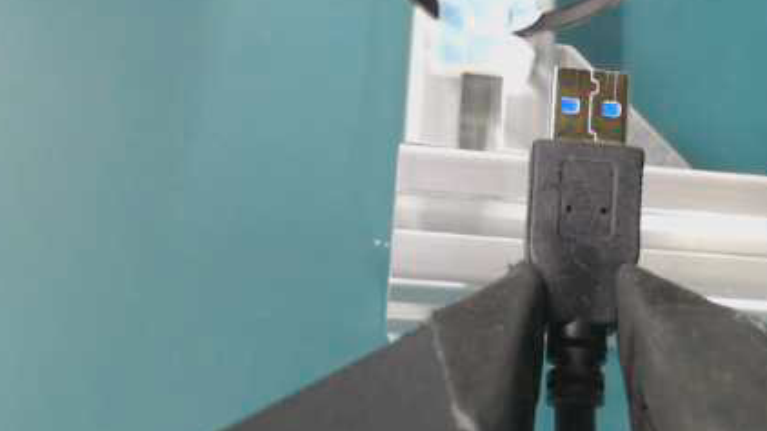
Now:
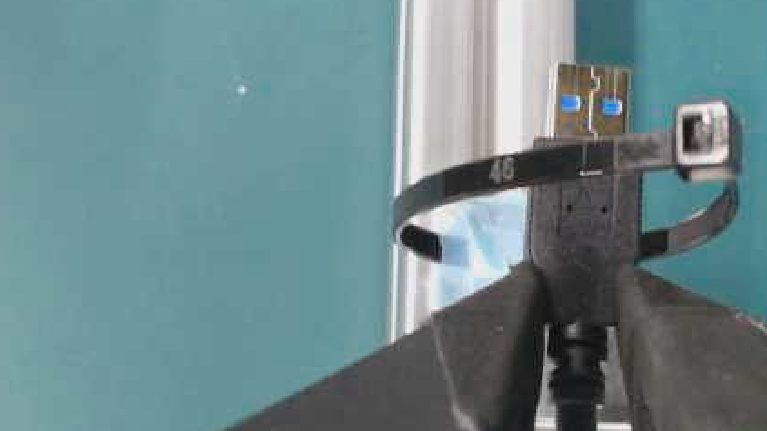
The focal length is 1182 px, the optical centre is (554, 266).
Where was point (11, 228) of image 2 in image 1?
[103, 35]
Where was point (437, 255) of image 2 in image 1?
[437, 14]
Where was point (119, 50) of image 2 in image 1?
out of view
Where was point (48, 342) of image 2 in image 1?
[126, 120]
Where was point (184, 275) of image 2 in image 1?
[239, 77]
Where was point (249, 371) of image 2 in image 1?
[288, 151]
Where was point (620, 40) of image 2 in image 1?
out of view
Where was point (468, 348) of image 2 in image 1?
on the gripper
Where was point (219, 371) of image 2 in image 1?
[263, 149]
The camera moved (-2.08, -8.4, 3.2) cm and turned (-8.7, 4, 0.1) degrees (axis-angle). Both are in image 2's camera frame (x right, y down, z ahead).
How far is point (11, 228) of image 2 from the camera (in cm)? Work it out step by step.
In image 1: (103, 35)
Lens distortion: small
Without the rotation = (103, 35) rotated by (8.7, -4, -0.1) degrees = (-17, -168)
Shift in y = -168 - 228 = -396 px
Pixels from centre = -168 - 266 = -434 px
Depth = (focal length * move down - pixels from centre * move ahead) / shift = (1182 * (-8.4) - (-434) * 3.2) / (-396) = (-9928.8 - (-1388.8)) / (-396) = -8540 / (-396) = 21.6 cm
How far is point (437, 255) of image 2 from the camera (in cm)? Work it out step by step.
In image 1: (437, 14)
Lens distortion: small
Without the rotation = (437, 14) rotated by (8.7, -4, -0.1) degrees = (345, -185)
Shift in y = -185 - 255 = -440 px
Pixels from centre = -185 - 266 = -451 px
Depth = (focal length * move down - pixels from centre * move ahead) / shift = (1182 * (-8.4) - (-451) * 3.2) / (-440) = (-9928.8 - (-1443.2)) / (-440) = -8485.6 / (-440) = 19.3 cm
